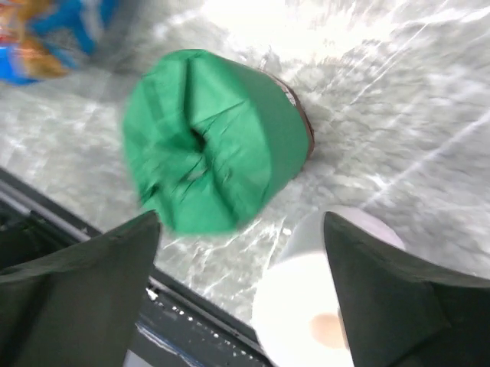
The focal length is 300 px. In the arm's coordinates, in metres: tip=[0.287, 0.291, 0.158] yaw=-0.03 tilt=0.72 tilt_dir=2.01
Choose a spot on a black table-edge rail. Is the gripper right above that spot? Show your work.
Black table-edge rail: pixel (182, 330)
Going straight down, the gripper lands at: (264, 200)
Offset right in the image ≈ -0.152 m
Offset up in the image ≈ -0.228 m
Image right, in the arm's axes = (cos(yaw), sin(yaw)) = (cos(-0.03), sin(-0.03)) = (1.000, -0.030)
Image up, in the arm's axes = (-sin(yaw), cos(yaw)) = (0.030, 1.000)
Move = offset right · image right + offset up · image up = -0.152 · (1.000, -0.030) + (-0.228) · (0.030, 1.000) = (-0.159, -0.223) m
New position = tip + move = (0.287, 0.291) + (-0.159, -0.223) = (0.128, 0.068) m
Length of the move = √((-0.159)² + (-0.223)²) = 0.274 m
Lined up (within 0.02 m)? 0.274 ≥ 0.02, so no
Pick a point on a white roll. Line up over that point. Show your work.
White roll: pixel (296, 321)
Going straight down, the gripper lands at: (264, 200)
Offset right in the image ≈ 0.020 m
Offset up in the image ≈ -0.088 m
Image right, in the arm's axes = (cos(yaw), sin(yaw)) = (cos(-0.03), sin(-0.03)) = (1.000, -0.030)
Image up, in the arm's axes = (-sin(yaw), cos(yaw)) = (0.030, 1.000)
Move = offset right · image right + offset up · image up = 0.020 · (1.000, -0.030) + (-0.088) · (0.030, 1.000) = (0.017, -0.089) m
New position = tip + move = (0.287, 0.291) + (0.017, -0.089) = (0.304, 0.202) m
Length of the move = √(0.017² + (-0.089)²) = 0.091 m
Lined up before the move (within 0.02 m)? 0.091 ≥ 0.02, so no
